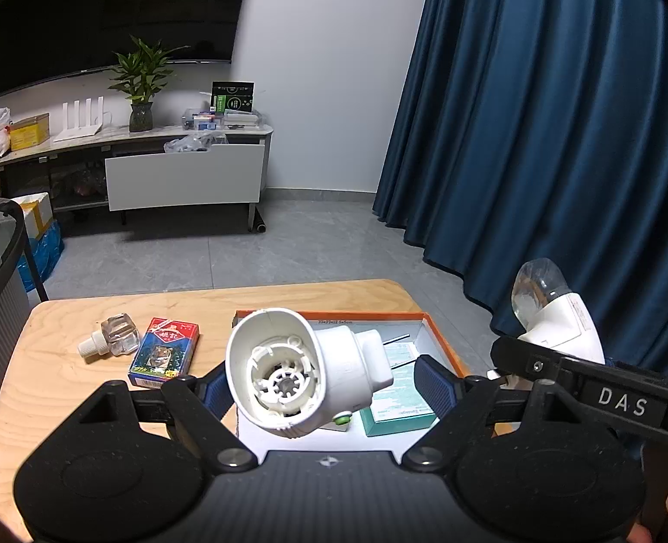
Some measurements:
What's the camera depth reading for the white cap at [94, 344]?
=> 27.0cm from the camera.
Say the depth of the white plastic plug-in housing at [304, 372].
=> Approximately 12.1cm.
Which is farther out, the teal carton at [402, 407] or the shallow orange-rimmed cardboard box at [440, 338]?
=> The shallow orange-rimmed cardboard box, it's more distant.
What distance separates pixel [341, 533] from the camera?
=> Somewhere near 3.8cm.
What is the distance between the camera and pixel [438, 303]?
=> It's roughly 119.1cm from the lens.
